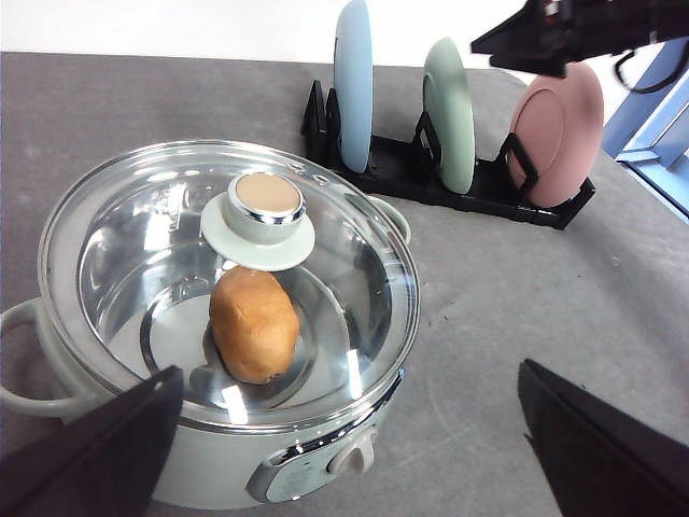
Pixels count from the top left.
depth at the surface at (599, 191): 0.884 metres.
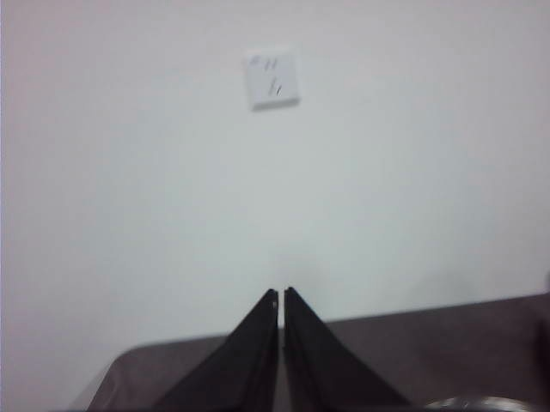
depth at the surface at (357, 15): 0.716 metres.
